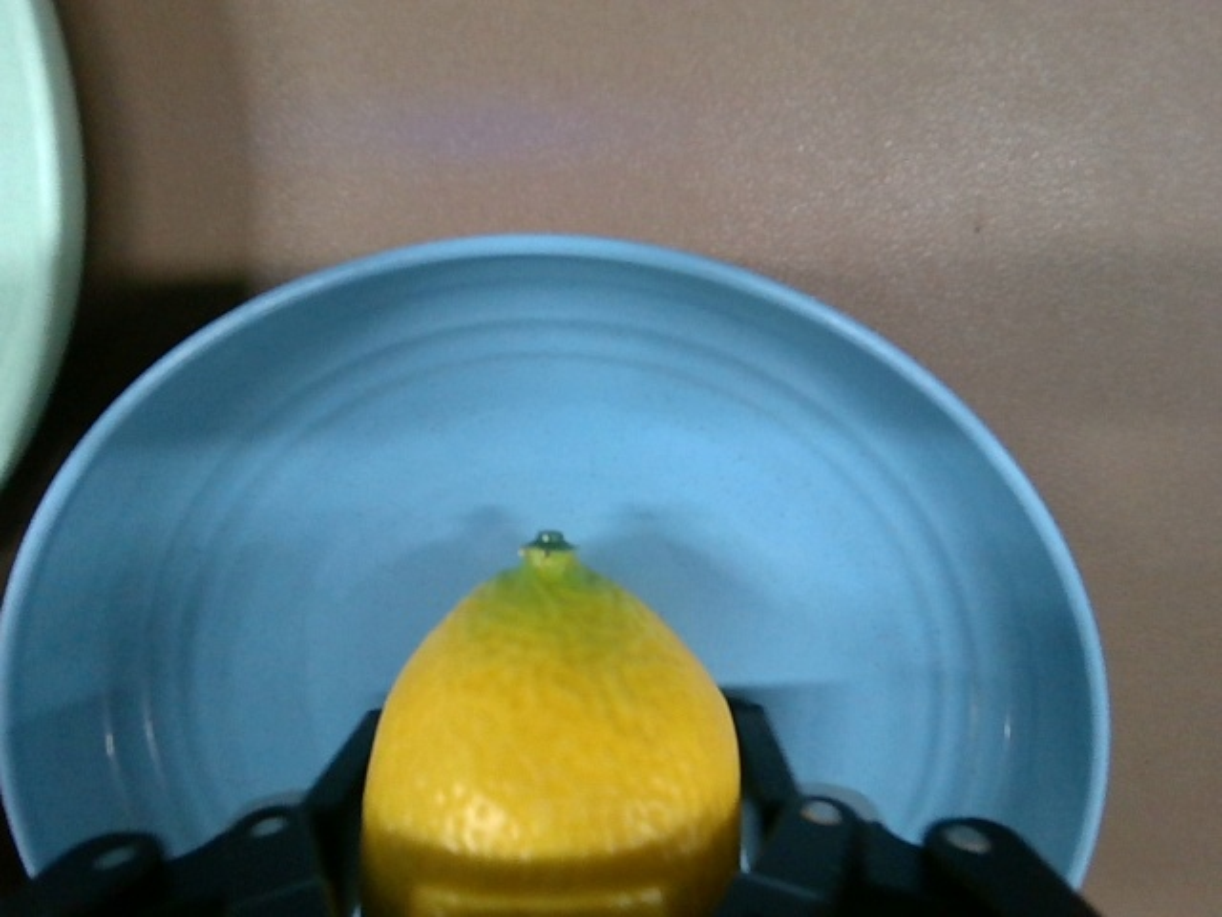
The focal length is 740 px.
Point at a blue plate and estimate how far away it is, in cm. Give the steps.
Position in the image: (860, 516)
Edge pixels: (20, 550), (1074, 566)
Span in the image = sqrt((1074 - 20)**2 + (566 - 550)**2) = 1054 px
Actual span ~ 17.2 cm
Depth = focal length * actual span / span in the image = 740 * 17.2 / 1054 = 12.1 cm
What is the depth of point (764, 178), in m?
0.129
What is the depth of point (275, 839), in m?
0.106
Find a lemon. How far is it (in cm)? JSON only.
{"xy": [548, 753], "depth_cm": 9.8}
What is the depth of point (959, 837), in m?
0.102
